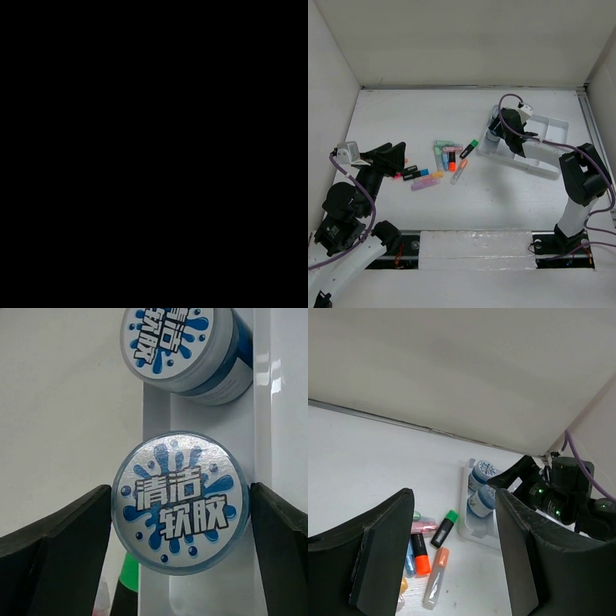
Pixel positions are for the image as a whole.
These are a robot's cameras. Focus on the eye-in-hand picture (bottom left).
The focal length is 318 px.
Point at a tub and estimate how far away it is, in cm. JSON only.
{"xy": [180, 503], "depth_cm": 13.0}
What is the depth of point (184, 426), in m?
0.247
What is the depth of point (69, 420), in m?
0.312
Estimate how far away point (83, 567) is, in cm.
10.5
